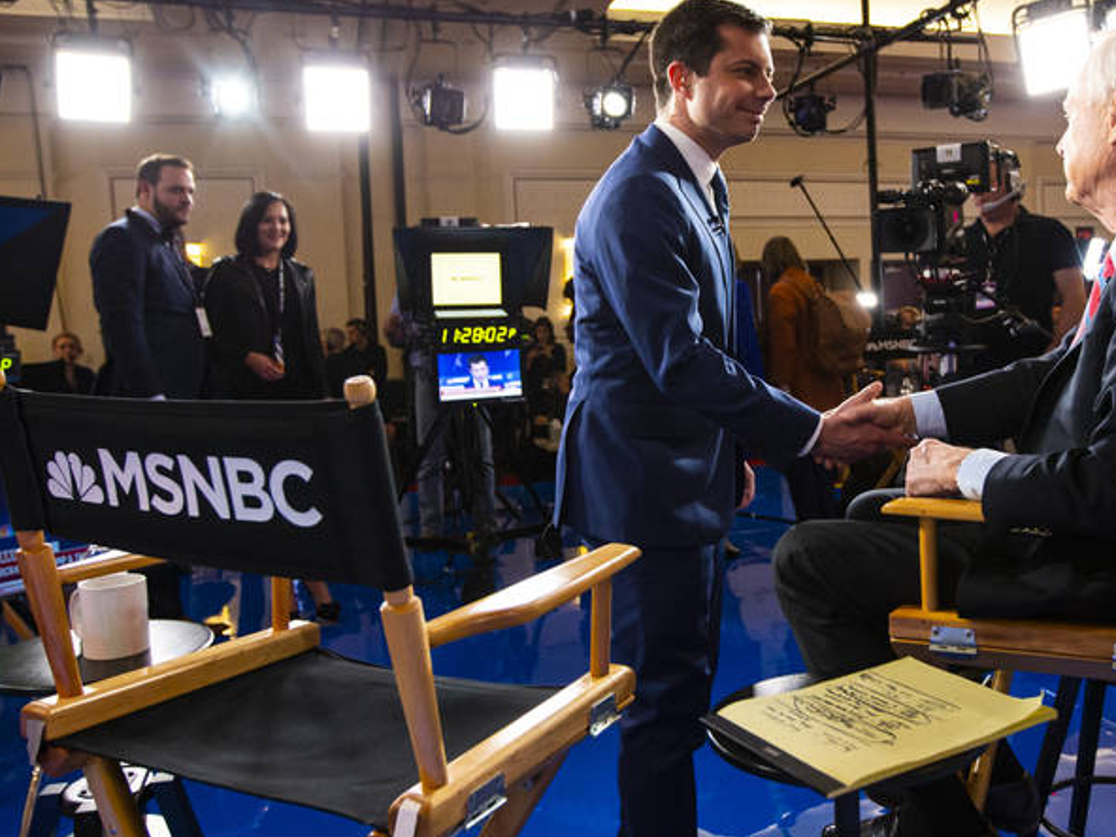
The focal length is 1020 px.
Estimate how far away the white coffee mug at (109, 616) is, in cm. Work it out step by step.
Endpoints: (109, 573), (109, 661)
Real size ≈ 12.7 cm
Size in the image = 661 − 573 = 88 px
Depth = focal length × real size ÷ size in the image = 1020 × 12.7 ÷ 88 = 147.2 cm
